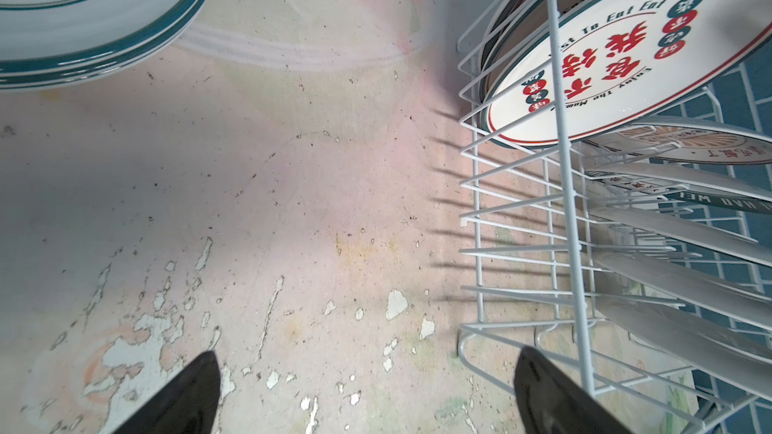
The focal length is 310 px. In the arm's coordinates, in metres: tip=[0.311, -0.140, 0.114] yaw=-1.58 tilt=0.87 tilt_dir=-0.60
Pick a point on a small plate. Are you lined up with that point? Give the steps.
Small plate: at (676, 22)
Where the gripper would land if it went straight down: (260, 314)
Gap right in the picture ≈ 0.222 m
Gap up in the picture ≈ 0.173 m
Picture right, in the arm's axes = (cos(yaw), sin(yaw)) = (cos(-1.58), sin(-1.58)) = (-0.009, -1.000)
Picture up, in the arm's axes = (-sin(yaw), cos(yaw)) = (1.000, -0.009)
Move = gap right × picture right + gap up × picture up = 0.222 × (-0.009, -1.000) + 0.173 × (1.000, -0.009) = (0.171, -0.224) m
New position = tip + move = (0.311, -0.140) + (0.171, -0.224) = (0.482, -0.364) m
Distance to move = √(0.171² + (-0.224)²) = 0.282 m
Lined up (within 0.02 m)? 0.282 ≥ 0.02, so no
